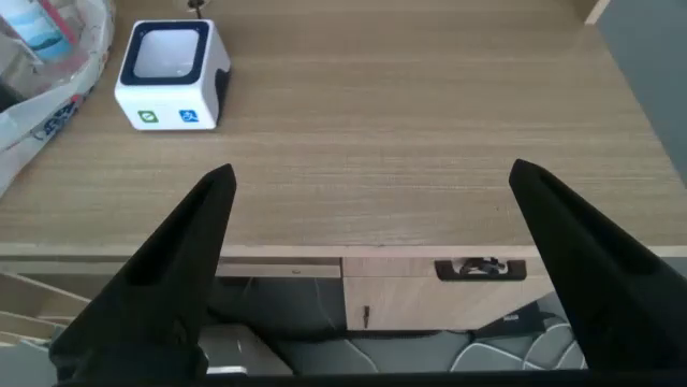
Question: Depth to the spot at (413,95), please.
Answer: 43.3 cm

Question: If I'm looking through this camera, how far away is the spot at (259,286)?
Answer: 100.6 cm

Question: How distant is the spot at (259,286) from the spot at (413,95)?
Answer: 76.7 cm

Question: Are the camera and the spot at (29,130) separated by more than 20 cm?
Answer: yes

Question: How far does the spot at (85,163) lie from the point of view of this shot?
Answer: 37.4 cm

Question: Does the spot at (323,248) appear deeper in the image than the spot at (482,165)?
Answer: no

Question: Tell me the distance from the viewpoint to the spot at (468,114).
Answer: 42.0 cm

